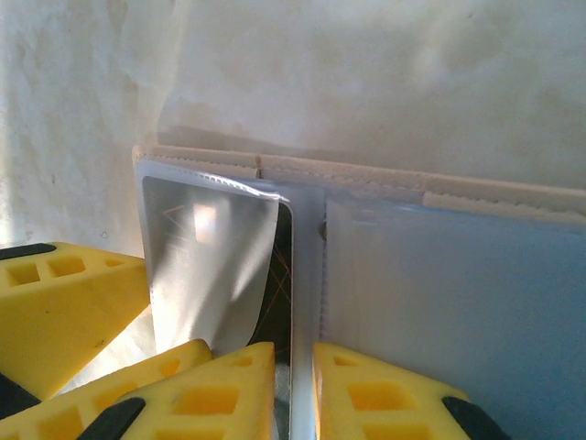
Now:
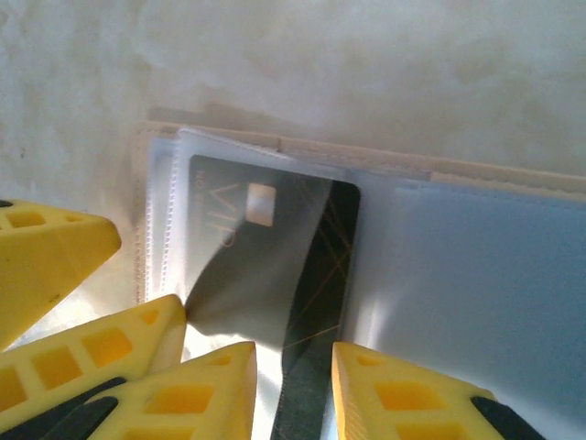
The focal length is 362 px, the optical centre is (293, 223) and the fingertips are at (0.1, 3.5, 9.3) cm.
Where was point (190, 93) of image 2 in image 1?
[174, 110]
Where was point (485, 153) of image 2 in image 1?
[490, 162]
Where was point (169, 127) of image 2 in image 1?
[159, 150]
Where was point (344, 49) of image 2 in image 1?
[313, 46]
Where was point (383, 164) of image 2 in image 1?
[369, 183]
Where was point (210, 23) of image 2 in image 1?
[181, 33]
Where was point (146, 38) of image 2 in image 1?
[130, 58]
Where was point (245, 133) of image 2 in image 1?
[224, 152]
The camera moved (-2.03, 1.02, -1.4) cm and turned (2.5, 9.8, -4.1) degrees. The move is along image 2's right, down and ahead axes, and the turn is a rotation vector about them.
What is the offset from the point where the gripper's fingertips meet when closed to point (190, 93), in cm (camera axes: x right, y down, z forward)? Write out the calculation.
Same point in image 1: (174, 110)
Lens distortion: small
Corrected for the turn = (174, 110) rotated by (-2.5, -9.8, 4.1) degrees = (111, 109)
Parallax in x = 111 − 190 = -79 px
Pixels from centre = 111 − 293 = -182 px
Depth = (focal length × move right − pixels from centre × move ahead) ÷ parallax = (362 × (-2.03) − (-182) × (-1.4)) ÷ (-79) = (-734.86 − 254.8) ÷ (-79) = -989.66 ÷ (-79) = 12.5 cm
Right of the camera = (x − centre x) × depth ÷ focal length = (190 − 293) × 12.5 ÷ 362 = -3.6 cm
Down from the camera = (y − centre y) × depth ÷ focal length = (93 − 223) × 12.5 ÷ 362 = -4.5 cm
From the fingertips = (right, down, depth) − fingertips = (-3.6, -4.5, 12.5) − (0.1, 3.5, 9.3) = (-3.7, -8.0, 3.2) cm
Between the fingers? no
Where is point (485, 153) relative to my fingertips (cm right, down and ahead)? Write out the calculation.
Same point in image 1: (490, 162)
Lens distortion: small
Corrected for the turn = (490, 162) rotated by (-2.5, -9.8, 4.1) degrees = (418, 193)
Parallax in x = 418 − 485 = -67 px
Pixels from centre = 418 − 293 = 125 px
Depth = (focal length × move right − pixels from centre × move ahead) ÷ parallax = (362 × (-2.03) − 125 × (-1.4)) ÷ (-67) = (-734.86 − (-175)) ÷ (-67) = -559.86 ÷ (-67) = 8.4 cm
Right of the camera = (x − centre x) × depth ÷ focal length = (485 − 293) × 8.4 ÷ 362 = 4.5 cm
Down from the camera = (y − centre y) × depth ÷ focal length = (153 − 223) × 8.4 ÷ 362 = -1.6 cm
From the fingertips = (right, down, depth) − fingertips = (4.5, -1.6, 8.4) − (0.1, 3.5, 9.3) = (4.4, -5.1, -0.9) cm
Between the fingers? no
